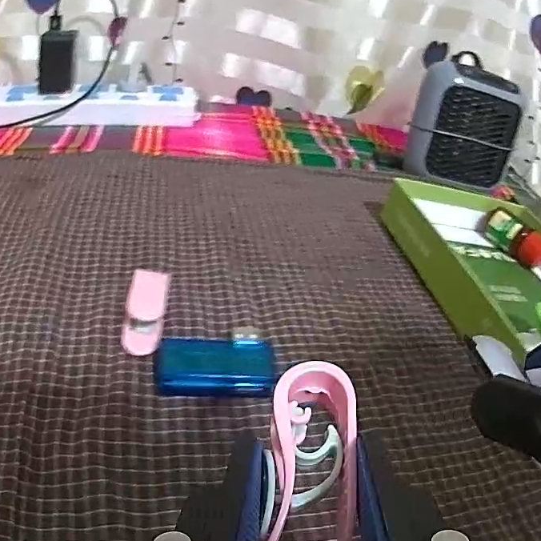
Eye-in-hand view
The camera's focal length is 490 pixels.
Say the depth of the blue USB stick. I need it in millimetres. Number only.
209
What size is the blue USB stick along its longest edge? I need it in millimetres. Number only.
53
Let me know the depth of the green box. I need it in millimetres. Number only.
310
